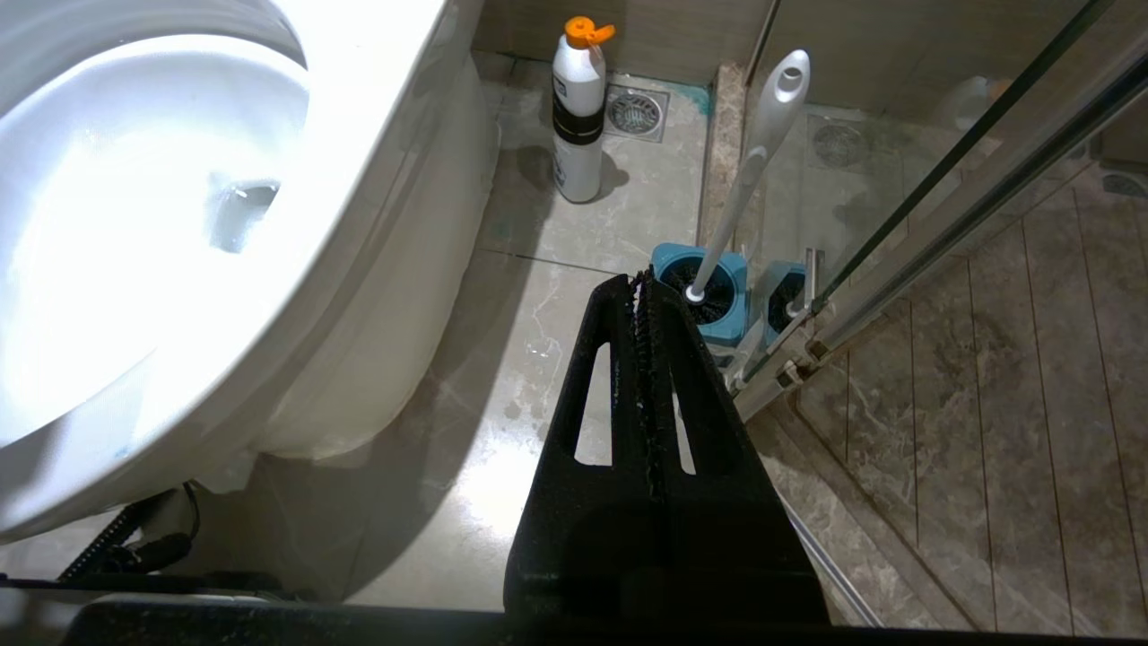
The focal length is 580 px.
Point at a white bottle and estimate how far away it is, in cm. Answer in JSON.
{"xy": [579, 64], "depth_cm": 62.8}
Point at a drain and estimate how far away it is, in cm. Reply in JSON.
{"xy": [635, 113], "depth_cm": 90.7}
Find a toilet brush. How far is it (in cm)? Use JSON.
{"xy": [703, 272], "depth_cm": 55.4}
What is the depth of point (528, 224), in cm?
82.6
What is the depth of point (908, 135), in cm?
30.8
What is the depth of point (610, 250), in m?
0.817
